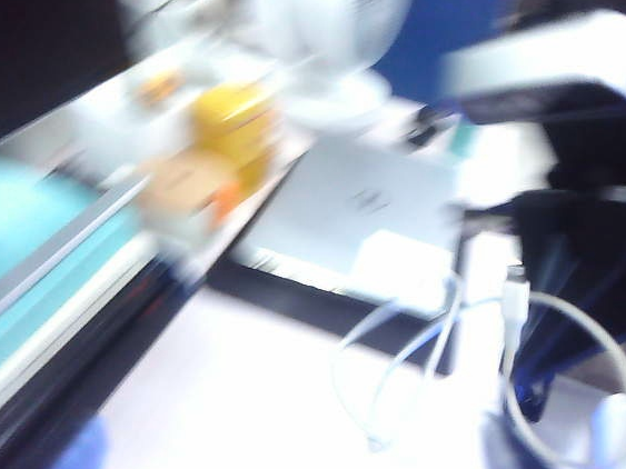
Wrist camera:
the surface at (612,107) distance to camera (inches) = 7.1
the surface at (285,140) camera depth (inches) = 30.2
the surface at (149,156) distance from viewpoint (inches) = 22.1
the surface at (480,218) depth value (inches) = 11.2
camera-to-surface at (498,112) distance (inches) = 7.9
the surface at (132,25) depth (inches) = 19.1
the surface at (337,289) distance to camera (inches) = 20.9
